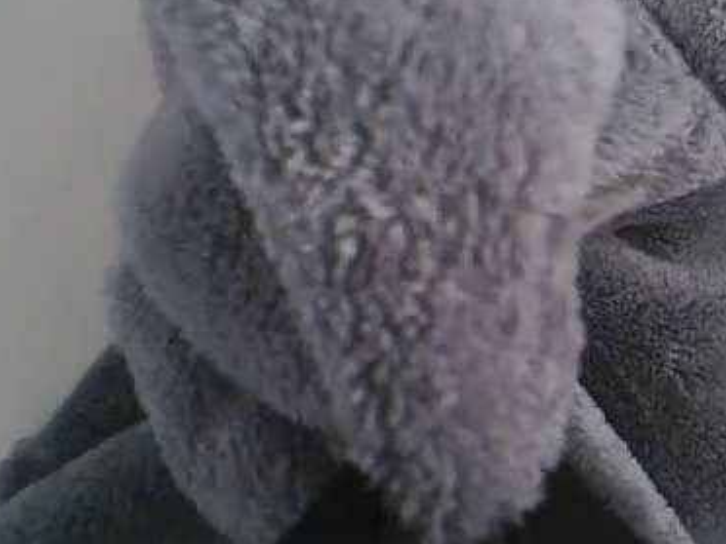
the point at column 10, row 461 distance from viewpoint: 26 centimetres
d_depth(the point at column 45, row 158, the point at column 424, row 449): 16 centimetres
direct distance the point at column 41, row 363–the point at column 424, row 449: 19 centimetres
